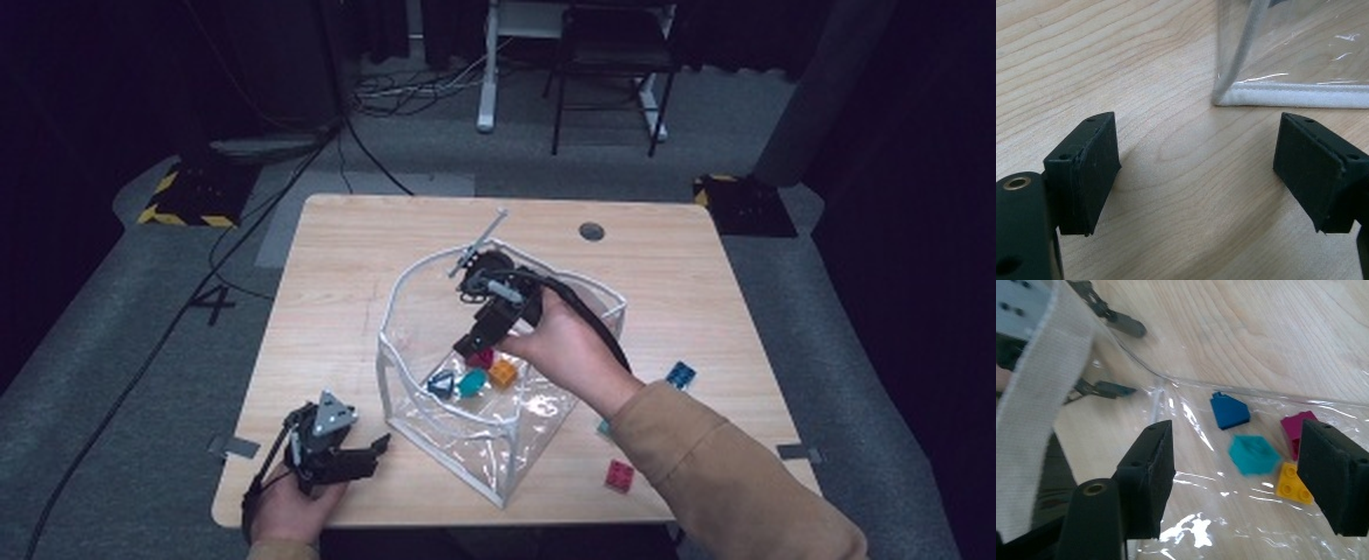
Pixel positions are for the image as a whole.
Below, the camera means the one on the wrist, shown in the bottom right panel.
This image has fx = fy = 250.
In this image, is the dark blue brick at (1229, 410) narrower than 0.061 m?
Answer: Yes.
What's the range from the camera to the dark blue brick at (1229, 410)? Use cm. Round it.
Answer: 23 cm from the camera.
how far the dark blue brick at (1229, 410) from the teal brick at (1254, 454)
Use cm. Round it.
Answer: That's roughly 5 cm.
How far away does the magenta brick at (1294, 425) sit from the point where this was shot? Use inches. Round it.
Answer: Estimated at 9 in.
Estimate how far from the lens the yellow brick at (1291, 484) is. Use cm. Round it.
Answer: Somewhere near 23 cm.
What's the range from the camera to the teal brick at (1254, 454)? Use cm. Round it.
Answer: Depth: 24 cm.
